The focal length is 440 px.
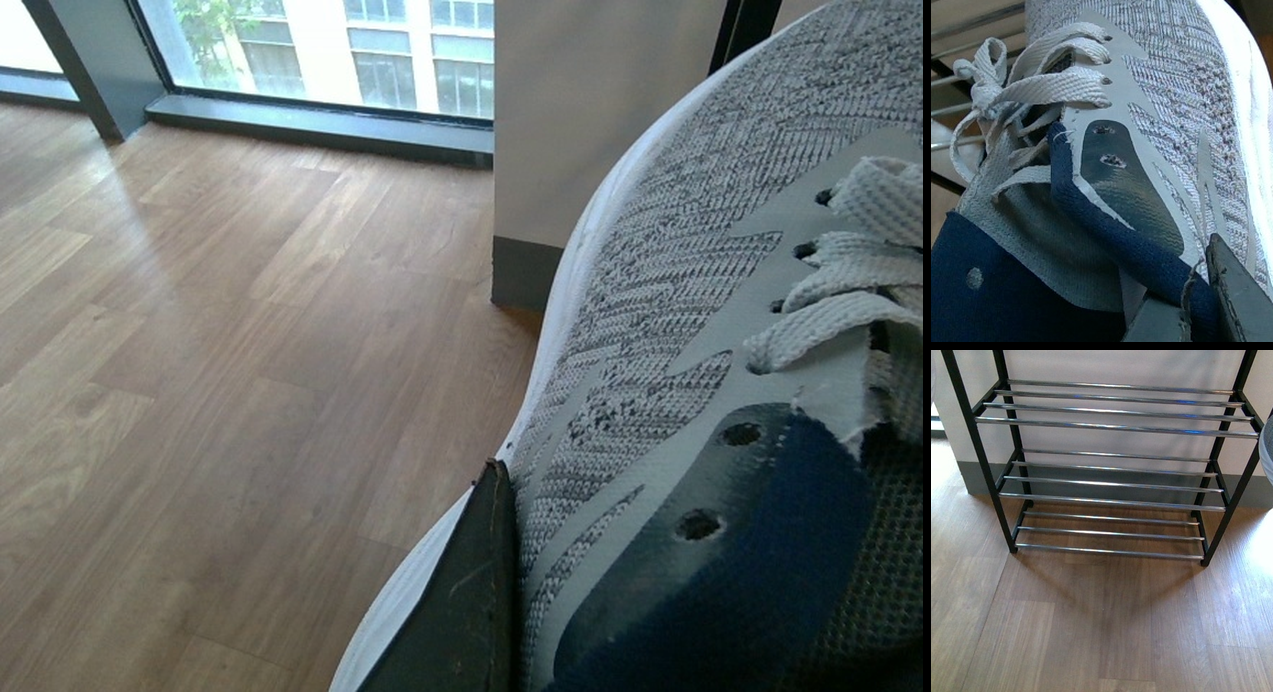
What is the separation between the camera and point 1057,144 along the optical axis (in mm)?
99

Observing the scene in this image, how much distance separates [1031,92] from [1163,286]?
0.066 m

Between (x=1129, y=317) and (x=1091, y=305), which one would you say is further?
(x=1091, y=305)

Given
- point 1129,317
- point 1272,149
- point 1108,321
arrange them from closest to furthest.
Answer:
point 1129,317
point 1108,321
point 1272,149

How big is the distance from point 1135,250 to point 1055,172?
0.078 ft

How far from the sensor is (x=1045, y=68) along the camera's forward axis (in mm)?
137

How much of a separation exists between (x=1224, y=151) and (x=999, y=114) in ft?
0.216

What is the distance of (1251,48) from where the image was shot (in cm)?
16.5

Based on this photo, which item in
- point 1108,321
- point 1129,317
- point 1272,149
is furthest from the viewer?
point 1272,149

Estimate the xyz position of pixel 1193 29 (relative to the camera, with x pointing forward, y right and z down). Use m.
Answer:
(0.144, 0.031, -0.048)

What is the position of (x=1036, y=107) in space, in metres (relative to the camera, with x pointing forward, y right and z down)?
(0.125, -0.018, -0.018)

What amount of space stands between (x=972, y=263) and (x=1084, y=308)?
31 mm

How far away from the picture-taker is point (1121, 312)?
10.8 centimetres

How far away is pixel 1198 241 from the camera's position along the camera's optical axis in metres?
0.085

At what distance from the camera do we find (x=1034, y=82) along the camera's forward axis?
0.117 m

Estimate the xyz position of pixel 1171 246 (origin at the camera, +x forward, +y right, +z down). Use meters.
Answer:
(0.080, 0.013, 0.014)

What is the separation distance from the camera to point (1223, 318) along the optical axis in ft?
0.240

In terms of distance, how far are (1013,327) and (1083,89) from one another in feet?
0.202

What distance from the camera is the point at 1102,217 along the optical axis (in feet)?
0.264

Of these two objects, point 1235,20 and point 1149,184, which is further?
point 1235,20

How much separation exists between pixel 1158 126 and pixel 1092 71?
0.079 ft

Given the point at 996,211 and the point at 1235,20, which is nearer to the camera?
the point at 996,211

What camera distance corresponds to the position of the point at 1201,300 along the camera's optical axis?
75 mm
